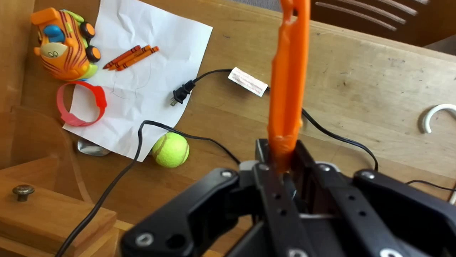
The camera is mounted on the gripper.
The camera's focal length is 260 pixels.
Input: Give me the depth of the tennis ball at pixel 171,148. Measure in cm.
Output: 44.1 cm
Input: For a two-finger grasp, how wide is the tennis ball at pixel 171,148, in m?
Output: 0.061 m
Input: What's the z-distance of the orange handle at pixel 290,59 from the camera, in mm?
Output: 131 mm
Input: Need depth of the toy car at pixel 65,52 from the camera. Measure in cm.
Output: 43.7 cm
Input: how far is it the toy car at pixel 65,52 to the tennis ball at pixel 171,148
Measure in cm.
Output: 23.9 cm
